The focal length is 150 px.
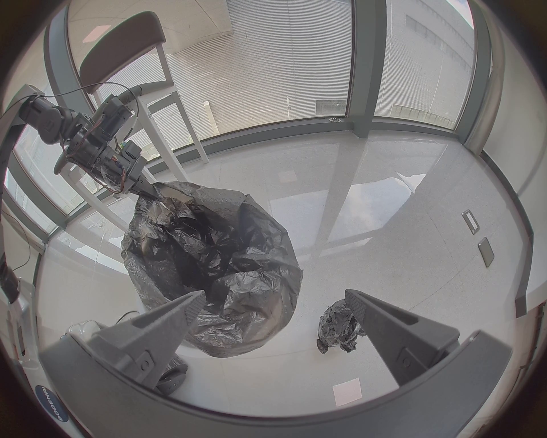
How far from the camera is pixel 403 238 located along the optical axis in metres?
0.376

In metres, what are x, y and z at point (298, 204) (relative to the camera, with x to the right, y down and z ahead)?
(0.085, -0.049, 0.497)

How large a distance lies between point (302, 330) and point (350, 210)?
0.385 metres

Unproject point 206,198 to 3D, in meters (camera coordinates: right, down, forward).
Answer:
(-0.103, -0.032, 0.213)

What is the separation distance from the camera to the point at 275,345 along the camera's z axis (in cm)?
28.4

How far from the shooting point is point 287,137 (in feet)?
2.455

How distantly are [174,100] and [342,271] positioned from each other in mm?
857

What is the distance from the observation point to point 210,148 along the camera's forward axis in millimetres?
717

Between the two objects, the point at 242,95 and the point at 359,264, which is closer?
the point at 359,264

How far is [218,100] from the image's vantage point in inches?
23.65

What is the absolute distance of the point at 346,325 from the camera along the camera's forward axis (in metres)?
0.183

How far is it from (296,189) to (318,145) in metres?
0.339

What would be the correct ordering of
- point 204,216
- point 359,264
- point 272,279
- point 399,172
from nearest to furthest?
point 272,279 → point 204,216 → point 359,264 → point 399,172

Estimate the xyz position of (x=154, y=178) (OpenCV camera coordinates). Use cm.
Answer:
(-67.9, -22.9, 68.3)

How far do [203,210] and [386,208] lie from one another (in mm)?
562

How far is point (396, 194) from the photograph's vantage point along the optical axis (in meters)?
0.470

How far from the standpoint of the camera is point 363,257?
0.370m

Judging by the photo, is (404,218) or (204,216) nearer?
(204,216)

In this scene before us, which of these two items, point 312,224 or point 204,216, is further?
point 312,224

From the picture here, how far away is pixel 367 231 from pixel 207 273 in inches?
17.78

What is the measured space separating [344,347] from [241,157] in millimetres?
787

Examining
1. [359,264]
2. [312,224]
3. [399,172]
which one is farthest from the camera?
[399,172]

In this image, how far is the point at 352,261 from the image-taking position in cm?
37.0
